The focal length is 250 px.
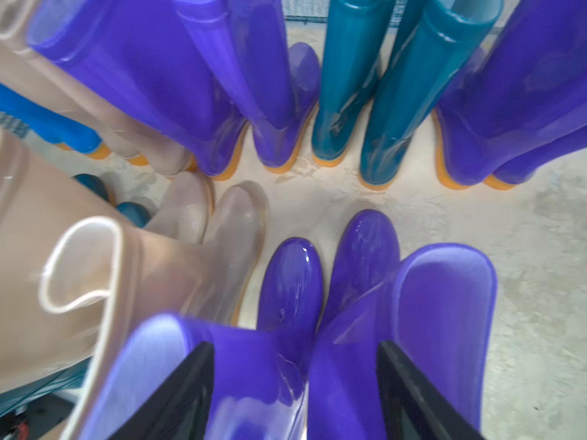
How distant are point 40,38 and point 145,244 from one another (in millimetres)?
177

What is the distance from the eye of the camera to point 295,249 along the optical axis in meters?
0.352

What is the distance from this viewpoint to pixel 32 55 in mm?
202

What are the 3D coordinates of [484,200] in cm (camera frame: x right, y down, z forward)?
(29.1, -2.7, 37.3)

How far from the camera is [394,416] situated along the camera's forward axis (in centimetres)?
8.3

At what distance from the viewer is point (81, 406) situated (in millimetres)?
108

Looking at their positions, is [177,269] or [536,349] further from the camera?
[536,349]

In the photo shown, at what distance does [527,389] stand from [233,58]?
1.567ft

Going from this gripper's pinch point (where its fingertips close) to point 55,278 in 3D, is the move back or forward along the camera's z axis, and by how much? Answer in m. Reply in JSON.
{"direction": "forward", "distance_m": 0.034}

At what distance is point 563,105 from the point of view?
0.202 meters

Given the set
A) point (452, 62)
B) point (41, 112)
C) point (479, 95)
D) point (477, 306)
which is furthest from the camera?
point (41, 112)

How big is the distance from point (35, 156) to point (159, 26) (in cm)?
16.3

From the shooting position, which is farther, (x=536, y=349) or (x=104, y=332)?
(x=536, y=349)

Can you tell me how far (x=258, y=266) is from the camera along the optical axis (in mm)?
389

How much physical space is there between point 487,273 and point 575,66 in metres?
0.216

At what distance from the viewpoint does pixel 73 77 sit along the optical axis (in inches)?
8.27

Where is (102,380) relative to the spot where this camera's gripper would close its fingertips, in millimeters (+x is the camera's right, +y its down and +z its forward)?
(-88, 18, 18)

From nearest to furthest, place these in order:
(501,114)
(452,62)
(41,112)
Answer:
(452,62)
(501,114)
(41,112)

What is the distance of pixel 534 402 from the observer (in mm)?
298

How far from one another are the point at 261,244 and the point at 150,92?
0.229 meters

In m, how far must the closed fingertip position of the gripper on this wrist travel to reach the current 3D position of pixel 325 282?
0.279

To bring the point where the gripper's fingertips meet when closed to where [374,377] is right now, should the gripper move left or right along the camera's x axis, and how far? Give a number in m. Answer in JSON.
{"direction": "right", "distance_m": 0.036}

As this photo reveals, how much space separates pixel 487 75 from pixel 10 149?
1.445ft

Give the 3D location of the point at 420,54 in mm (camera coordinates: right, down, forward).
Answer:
(94, -113, 180)

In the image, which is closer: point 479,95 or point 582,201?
point 479,95

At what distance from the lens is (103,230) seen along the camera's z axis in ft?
0.434

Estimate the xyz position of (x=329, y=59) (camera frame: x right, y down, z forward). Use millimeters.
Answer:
(32, -134, 221)
